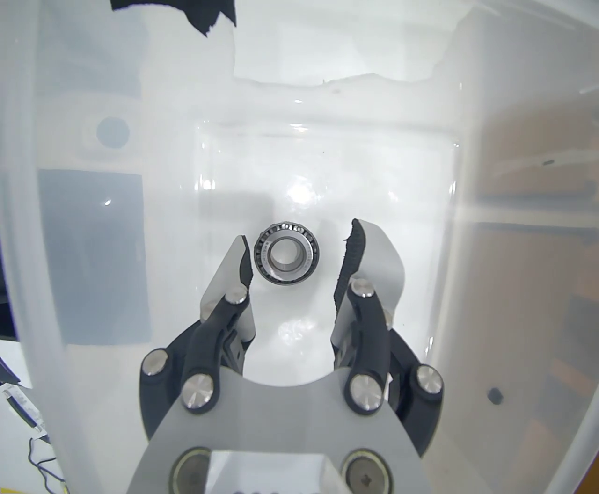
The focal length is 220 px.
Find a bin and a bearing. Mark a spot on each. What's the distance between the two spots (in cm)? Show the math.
Bin: pixel (515, 234), depth ≈ 10.7 cm
Bearing: pixel (287, 254), depth ≈ 13.9 cm
Offset across the image ≈ 12.0 cm
Depth offset = 13.9 − 10.7 = 3.2 cm
Straight-line distance = √(offset across the image² + depth offset²) = √(12.0² + 3.2²) = 12.4 cm
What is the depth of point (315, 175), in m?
0.14
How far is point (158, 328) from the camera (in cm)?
14.8
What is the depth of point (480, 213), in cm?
13.0
